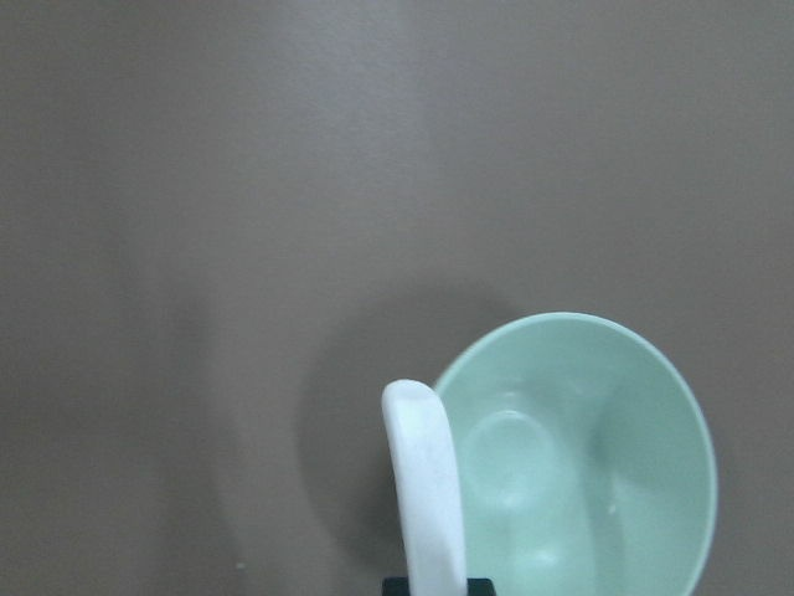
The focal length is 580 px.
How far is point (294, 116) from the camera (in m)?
0.27
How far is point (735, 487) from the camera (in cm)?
30.4
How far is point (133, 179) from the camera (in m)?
0.25
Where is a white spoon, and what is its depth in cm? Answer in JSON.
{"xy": [414, 416], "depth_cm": 14.3}
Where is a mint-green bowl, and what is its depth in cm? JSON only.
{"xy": [583, 443], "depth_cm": 27.6}
